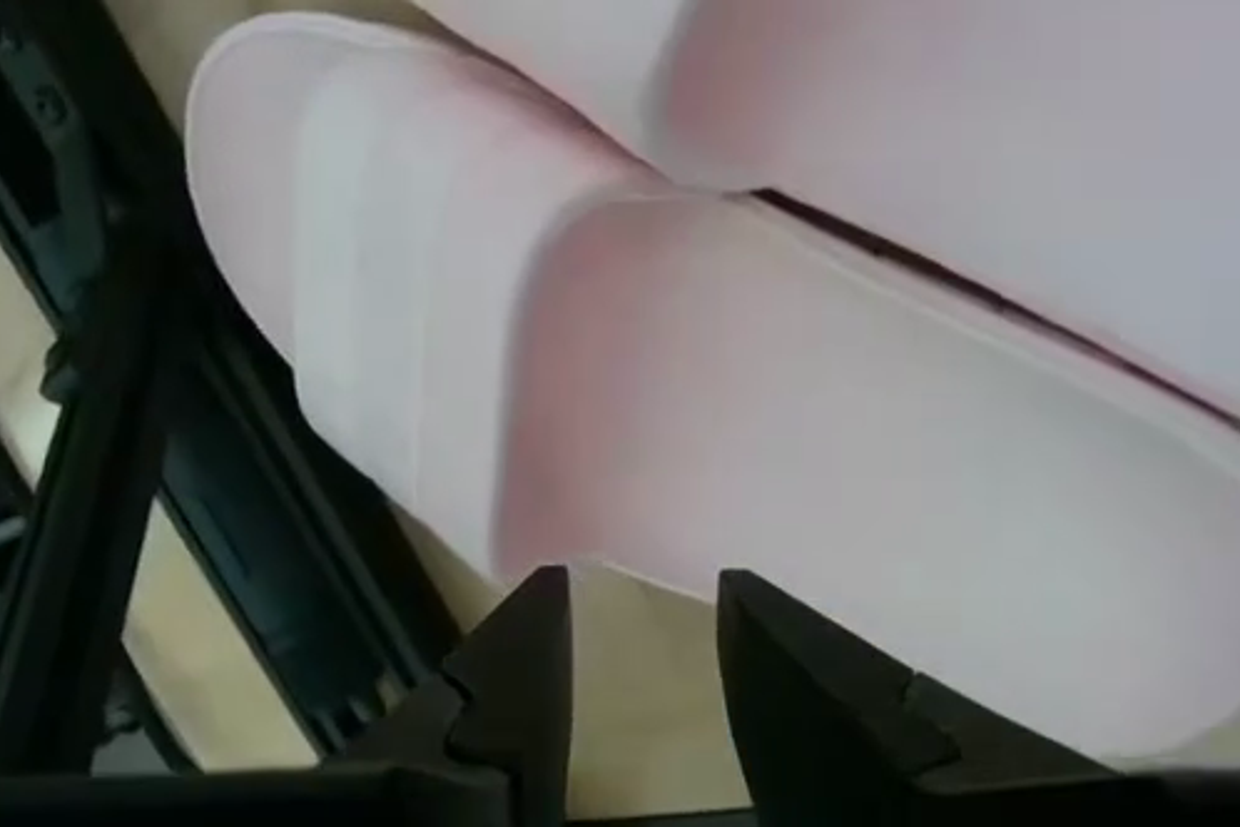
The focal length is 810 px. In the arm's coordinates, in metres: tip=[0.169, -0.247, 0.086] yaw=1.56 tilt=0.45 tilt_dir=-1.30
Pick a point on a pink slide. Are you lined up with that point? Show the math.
Pink slide: pixel (1096, 551)
Going straight down, the gripper lands at: (775, 386)
Offset right in the image ~ 0.066 m
Offset up in the image ~ -0.022 m
Image right, in the arm's axes = (cos(yaw), sin(yaw)) = (cos(1.56), sin(1.56)) = (0.011, 1.000)
Image up, in the arm's axes = (-sin(yaw), cos(yaw)) = (-1.000, 0.011)
Move = offset right * image right + offset up * image up = 0.066 * (0.011, 1.000) + (-0.022) * (-1.000, 0.011) = (0.023, 0.066) m
New position = tip + move = (0.169, -0.247) + (0.023, 0.066) = (0.192, -0.181) m
Length of the move = sqrt(0.023**2 + 0.066**2) = 0.070 m
Lined up (within 0.02 m)? 0.070 >= 0.02, so no
